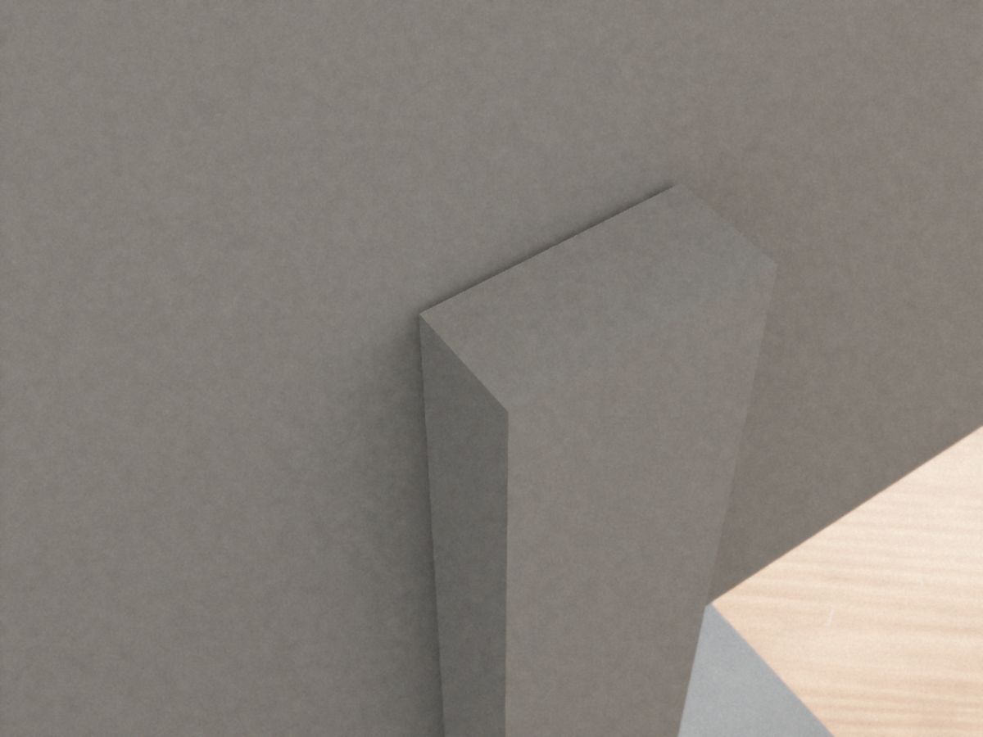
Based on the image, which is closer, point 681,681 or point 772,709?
point 681,681

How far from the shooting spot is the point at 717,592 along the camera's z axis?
393 mm

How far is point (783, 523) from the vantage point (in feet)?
1.28

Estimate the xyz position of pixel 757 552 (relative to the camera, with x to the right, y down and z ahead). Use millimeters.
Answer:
(73, 51, 391)

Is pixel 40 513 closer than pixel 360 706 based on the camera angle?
Yes

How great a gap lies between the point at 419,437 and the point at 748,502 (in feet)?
0.45

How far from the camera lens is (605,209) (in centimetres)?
24.4

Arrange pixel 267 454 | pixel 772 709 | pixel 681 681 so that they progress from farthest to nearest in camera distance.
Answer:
pixel 772 709
pixel 681 681
pixel 267 454

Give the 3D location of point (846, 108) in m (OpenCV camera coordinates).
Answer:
(0.067, -0.049, 0.270)

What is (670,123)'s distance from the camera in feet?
0.79

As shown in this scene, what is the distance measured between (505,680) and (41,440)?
116mm

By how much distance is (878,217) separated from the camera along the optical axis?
1.004 ft

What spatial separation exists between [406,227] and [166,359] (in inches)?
1.63

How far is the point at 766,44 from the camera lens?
0.791ft

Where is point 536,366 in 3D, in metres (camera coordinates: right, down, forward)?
(0.007, 0.000, 0.222)

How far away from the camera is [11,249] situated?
0.17m

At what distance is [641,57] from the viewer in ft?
0.73

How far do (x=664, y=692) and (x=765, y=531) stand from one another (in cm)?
6.6

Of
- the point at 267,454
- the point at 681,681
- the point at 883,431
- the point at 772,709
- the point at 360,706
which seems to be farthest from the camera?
the point at 772,709

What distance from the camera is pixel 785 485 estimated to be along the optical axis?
1.222 ft

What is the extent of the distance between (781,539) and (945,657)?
0.14 meters

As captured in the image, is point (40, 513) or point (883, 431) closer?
point (40, 513)

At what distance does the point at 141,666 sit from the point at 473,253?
9.4cm
